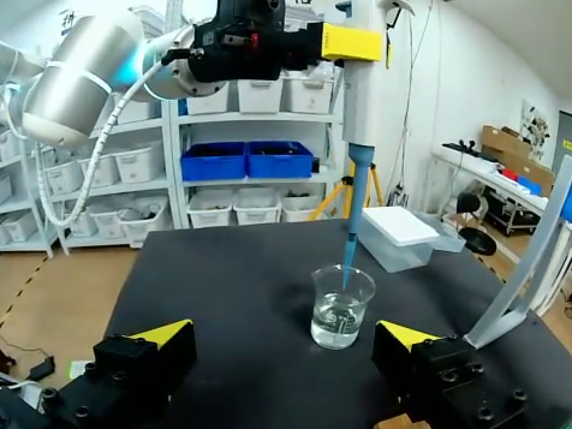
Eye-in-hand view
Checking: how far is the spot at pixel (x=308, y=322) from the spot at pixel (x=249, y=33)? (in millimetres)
about 321 mm

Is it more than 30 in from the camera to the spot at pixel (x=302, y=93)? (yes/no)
yes

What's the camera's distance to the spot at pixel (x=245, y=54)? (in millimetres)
about 183 mm

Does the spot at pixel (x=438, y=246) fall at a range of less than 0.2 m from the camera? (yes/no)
no

